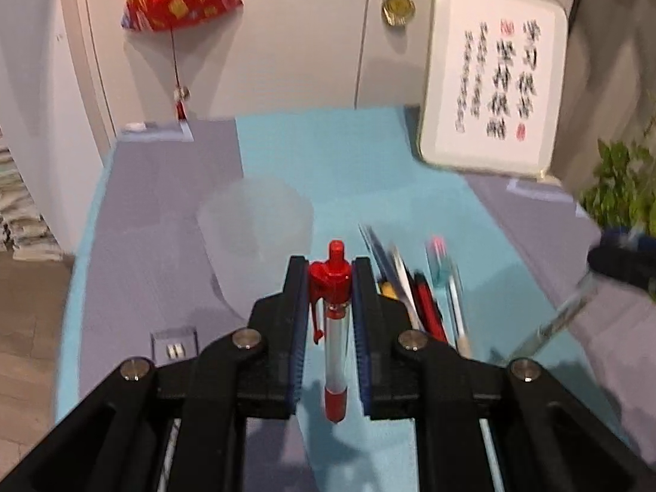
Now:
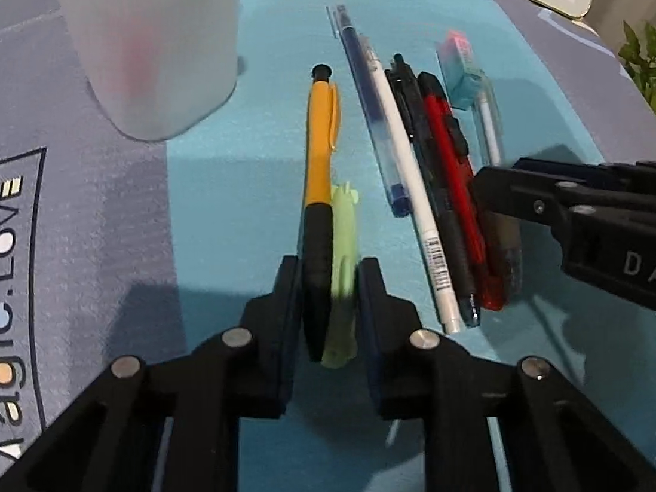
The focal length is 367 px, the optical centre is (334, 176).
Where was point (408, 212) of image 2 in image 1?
hidden
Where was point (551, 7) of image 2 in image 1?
[518, 175]
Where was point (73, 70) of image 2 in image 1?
[198, 279]
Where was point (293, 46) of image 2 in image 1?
hidden
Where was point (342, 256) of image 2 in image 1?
hidden
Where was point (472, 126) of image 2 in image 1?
[445, 302]
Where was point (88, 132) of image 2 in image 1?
[222, 323]
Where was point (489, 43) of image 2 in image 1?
[463, 232]
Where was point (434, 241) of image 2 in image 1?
hidden
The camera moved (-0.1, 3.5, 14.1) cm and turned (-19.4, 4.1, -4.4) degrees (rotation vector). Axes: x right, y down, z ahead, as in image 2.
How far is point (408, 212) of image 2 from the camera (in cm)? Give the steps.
In image 1: hidden, so can't triangulate
Depth by eye ≈ 14.8 cm
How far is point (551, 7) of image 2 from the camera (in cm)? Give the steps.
In image 1: (518, 175)
Lens distortion: too large to triangulate
Depth by eye ≈ 29.3 cm
